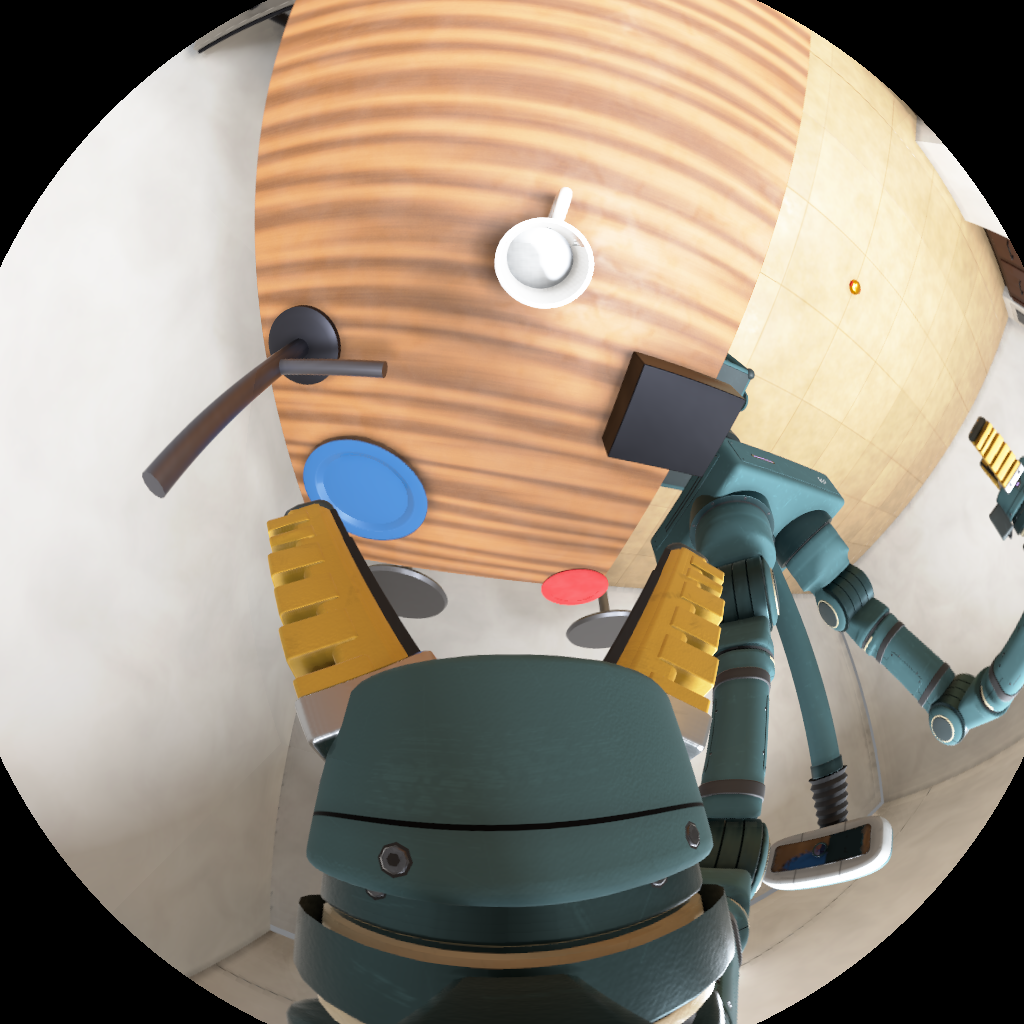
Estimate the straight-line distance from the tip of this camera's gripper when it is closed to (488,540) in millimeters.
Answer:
491

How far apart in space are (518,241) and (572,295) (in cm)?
10.4

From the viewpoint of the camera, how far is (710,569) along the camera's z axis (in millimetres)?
101

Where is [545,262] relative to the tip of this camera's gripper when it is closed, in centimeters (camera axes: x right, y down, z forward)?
(3.8, -27.0, 16.6)

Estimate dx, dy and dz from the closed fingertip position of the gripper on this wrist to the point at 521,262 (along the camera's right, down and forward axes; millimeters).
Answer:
(13, -270, 167)

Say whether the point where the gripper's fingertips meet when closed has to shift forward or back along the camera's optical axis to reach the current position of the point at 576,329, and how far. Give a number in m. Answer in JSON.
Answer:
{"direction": "forward", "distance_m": 0.224}

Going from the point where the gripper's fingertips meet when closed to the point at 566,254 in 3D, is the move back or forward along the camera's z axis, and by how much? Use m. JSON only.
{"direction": "forward", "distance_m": 0.158}

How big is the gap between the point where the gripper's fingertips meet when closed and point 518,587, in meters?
2.259

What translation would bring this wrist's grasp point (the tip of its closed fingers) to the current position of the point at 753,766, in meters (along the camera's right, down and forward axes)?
(0.230, 0.222, 0.083)

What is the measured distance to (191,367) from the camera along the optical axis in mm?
591

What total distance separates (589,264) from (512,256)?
0.342 ft

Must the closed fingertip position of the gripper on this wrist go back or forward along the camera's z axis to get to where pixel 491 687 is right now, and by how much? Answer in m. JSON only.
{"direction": "back", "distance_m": 0.078}

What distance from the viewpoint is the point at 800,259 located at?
778mm

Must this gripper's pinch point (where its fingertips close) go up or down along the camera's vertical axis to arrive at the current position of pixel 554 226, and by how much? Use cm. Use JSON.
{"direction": "up", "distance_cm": 26.1}

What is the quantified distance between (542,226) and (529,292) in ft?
0.230

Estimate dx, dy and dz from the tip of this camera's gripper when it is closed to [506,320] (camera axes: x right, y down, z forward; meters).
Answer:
(-0.003, -0.228, 0.220)

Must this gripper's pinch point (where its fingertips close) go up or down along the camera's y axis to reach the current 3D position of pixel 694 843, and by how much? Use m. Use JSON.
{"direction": "down", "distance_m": 0.024}

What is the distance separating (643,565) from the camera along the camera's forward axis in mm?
2256

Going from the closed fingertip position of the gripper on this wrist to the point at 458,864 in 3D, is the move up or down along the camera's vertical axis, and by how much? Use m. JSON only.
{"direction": "down", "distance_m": 0.017}

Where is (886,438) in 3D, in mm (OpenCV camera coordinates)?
(2582, -507, 1289)
